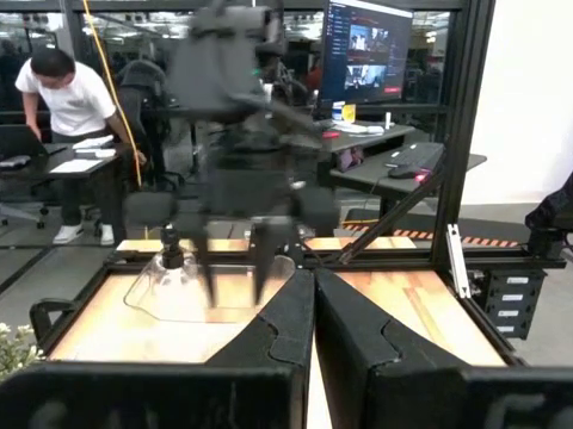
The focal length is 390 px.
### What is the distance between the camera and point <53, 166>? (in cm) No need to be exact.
186 cm

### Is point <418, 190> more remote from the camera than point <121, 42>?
No

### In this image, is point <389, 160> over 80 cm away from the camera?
Yes

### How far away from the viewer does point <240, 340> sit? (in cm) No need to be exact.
6 cm

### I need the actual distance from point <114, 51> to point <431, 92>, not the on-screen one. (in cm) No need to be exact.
270 cm

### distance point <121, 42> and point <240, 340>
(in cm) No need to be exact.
365 cm

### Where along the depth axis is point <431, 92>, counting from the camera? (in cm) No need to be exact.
337 cm

